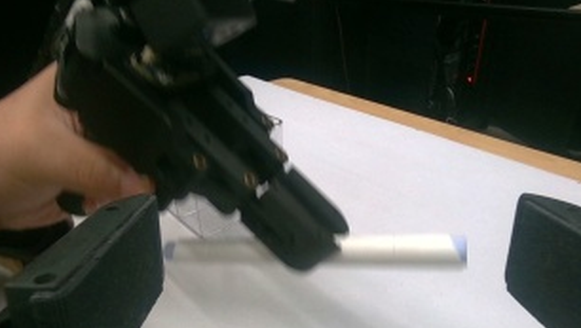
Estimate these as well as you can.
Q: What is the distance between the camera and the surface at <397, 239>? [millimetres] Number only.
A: 173
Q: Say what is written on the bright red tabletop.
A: The tabletop is white, with no visible writing.
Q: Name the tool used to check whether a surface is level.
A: A spirit level
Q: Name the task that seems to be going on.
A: Picking up a marker with a gripper
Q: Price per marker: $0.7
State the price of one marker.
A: $0.7
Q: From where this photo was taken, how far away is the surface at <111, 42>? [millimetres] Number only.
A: 156
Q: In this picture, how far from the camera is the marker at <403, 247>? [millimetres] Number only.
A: 169
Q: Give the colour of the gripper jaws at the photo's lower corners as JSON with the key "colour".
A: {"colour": "black"}
